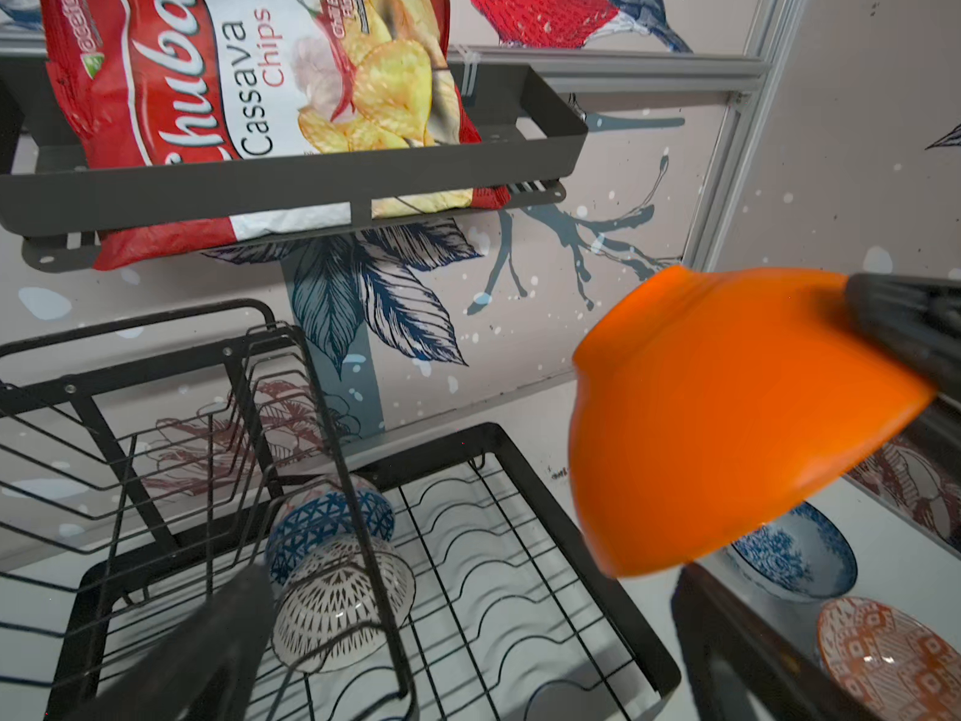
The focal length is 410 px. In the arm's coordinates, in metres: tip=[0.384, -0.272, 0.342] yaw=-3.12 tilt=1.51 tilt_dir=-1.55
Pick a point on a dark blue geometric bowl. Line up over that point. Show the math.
Dark blue geometric bowl: at (328, 522)
Where the gripper would land: below the picture
Gap right in the picture ≈ -0.109 m
Gap up in the picture ≈ 0.177 m
Picture right, in the arm's axes = (cos(yaw), sin(yaw)) = (cos(-3.12), sin(-3.12)) = (-1.000, -0.022)
Picture up, in the arm's axes = (-sin(yaw), cos(yaw)) = (0.022, -1.000)
Move = gap right · picture right + gap up · picture up = -0.109 · (-1.000, -0.022) + 0.177 · (0.022, -1.000) = (0.113, -0.175) m
Goal = tip + move = (0.384, -0.272) + (0.113, -0.175) = (0.497, -0.447) m
Distance to move = √(0.113² + (-0.175)²) = 0.208 m
Lined up before the move (within 0.02 m)? 0.208 ≥ 0.02, so no
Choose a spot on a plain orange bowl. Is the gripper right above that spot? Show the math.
Plain orange bowl: at (726, 420)
Where the gripper would land: below the picture
Gap right in the picture ≈ 0.055 m
Gap up in the picture ≈ 0.013 m
Picture right, in the arm's axes = (cos(yaw), sin(yaw)) = (cos(-3.12), sin(-3.12)) = (-1.000, -0.022)
Picture up, in the arm's axes = (-sin(yaw), cos(yaw)) = (0.022, -1.000)
Move = gap right · picture right + gap up · picture up = 0.055 · (-1.000, -0.022) + 0.013 · (0.022, -1.000) = (-0.055, -0.014) m
Goal = tip + move = (0.384, -0.272) + (-0.055, -0.014) = (0.329, -0.286) m
Distance to move = √((-0.055)² + (-0.014)²) = 0.057 m
Lined up (within 0.02 m)? 0.057 ≥ 0.02, so no
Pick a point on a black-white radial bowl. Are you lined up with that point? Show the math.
Black-white radial bowl: at (340, 598)
Where the gripper would land: below the picture
Gap right in the picture ≈ -0.106 m
Gap up in the picture ≈ 0.162 m
Picture right, in the arm's axes = (cos(yaw), sin(yaw)) = (cos(-3.12), sin(-3.12)) = (-1.000, -0.022)
Picture up, in the arm's axes = (-sin(yaw), cos(yaw)) = (0.022, -1.000)
Move = gap right · picture right + gap up · picture up = -0.106 · (-1.000, -0.022) + 0.162 · (0.022, -1.000) = (0.110, -0.160) m
Goal = tip + move = (0.384, -0.272) + (0.110, -0.160) = (0.494, -0.432) m
Distance to move = √(0.110² + (-0.160)²) = 0.194 m
Lined up (within 0.02 m)? 0.194 ≥ 0.02, so no
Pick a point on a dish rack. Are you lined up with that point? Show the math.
Dish rack: at (504, 448)
Where the gripper would land: below the picture
Gap right in the picture ≈ 0.056 m
Gap up in the picture ≈ 0.314 m
Picture right, in the arm's axes = (cos(yaw), sin(yaw)) = (cos(-3.12), sin(-3.12)) = (-1.000, -0.022)
Picture up, in the arm's axes = (-sin(yaw), cos(yaw)) = (0.022, -1.000)
Move = gap right · picture right + gap up · picture up = 0.056 · (-1.000, -0.022) + 0.314 · (0.022, -1.000) = (-0.049, -0.315) m
Goal = tip + move = (0.384, -0.272) + (-0.049, -0.315) = (0.335, -0.587) m
Distance to move = √((-0.049)² + (-0.315)²) = 0.319 m
Lined up (within 0.02 m)? 0.319 ≥ 0.02, so no
